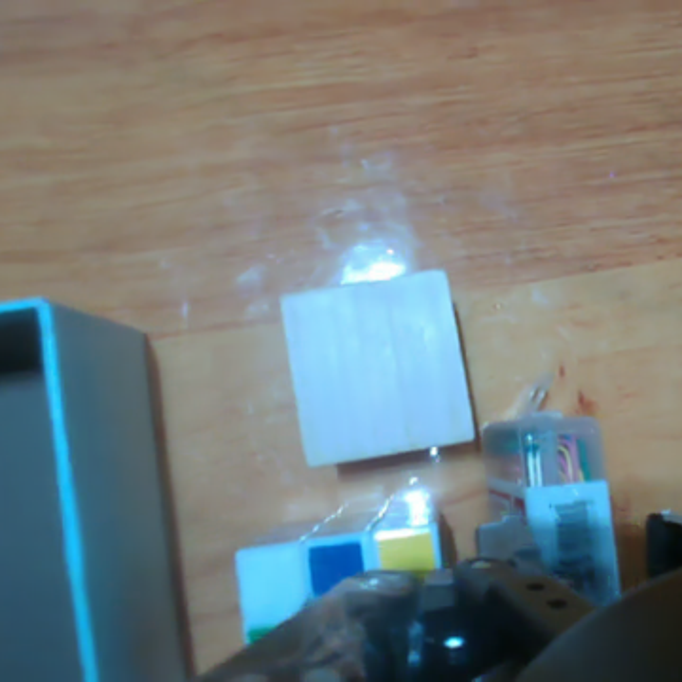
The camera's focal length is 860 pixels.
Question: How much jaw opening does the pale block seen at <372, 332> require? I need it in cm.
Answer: 4.7 cm

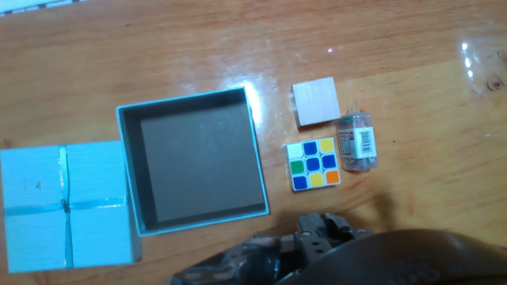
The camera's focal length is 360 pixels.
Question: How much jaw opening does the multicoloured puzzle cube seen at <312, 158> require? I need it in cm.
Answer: 5.5 cm

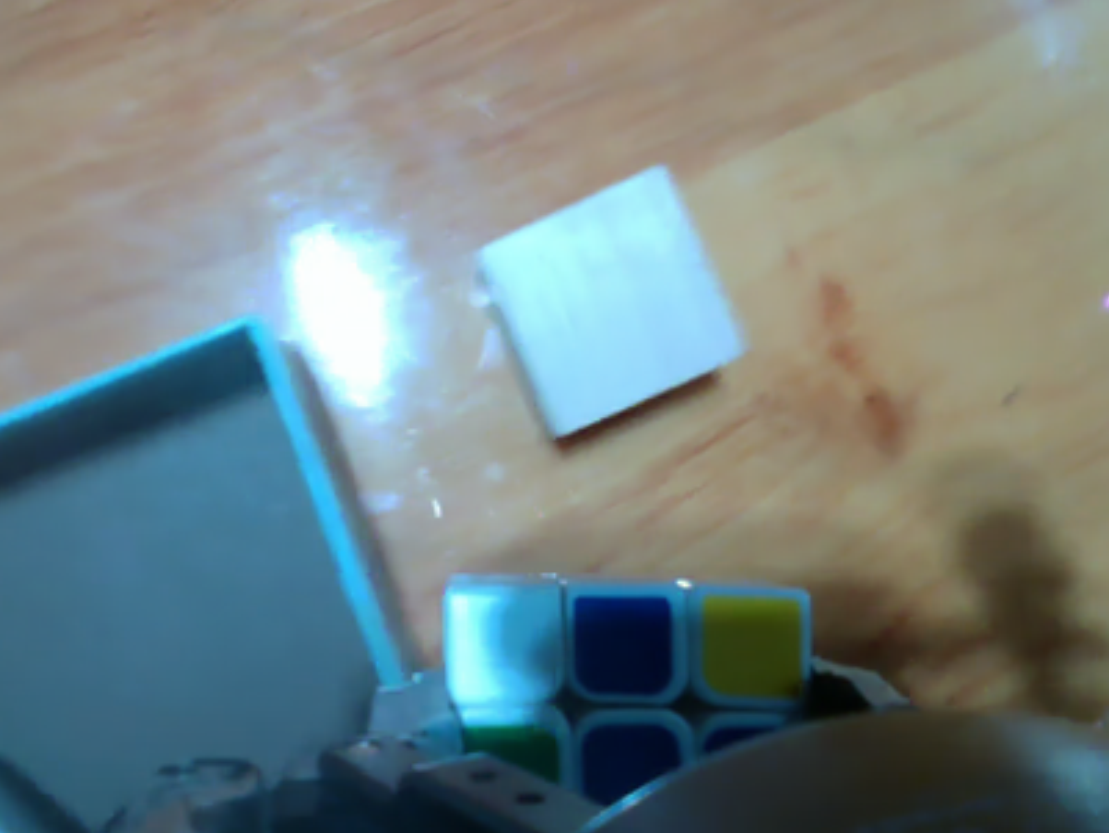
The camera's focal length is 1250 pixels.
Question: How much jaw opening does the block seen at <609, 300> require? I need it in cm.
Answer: 5.0 cm

